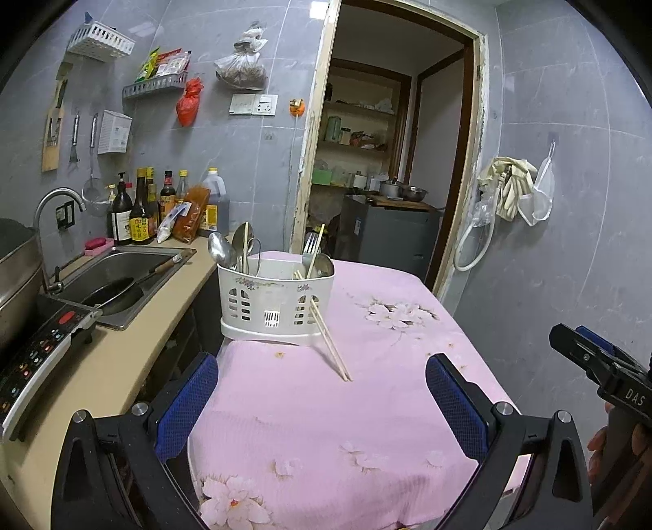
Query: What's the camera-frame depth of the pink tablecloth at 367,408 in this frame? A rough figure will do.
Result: About 31 centimetres.
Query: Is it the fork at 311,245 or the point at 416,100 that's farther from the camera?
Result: That's the point at 416,100.
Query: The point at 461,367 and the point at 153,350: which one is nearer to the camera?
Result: It's the point at 153,350.
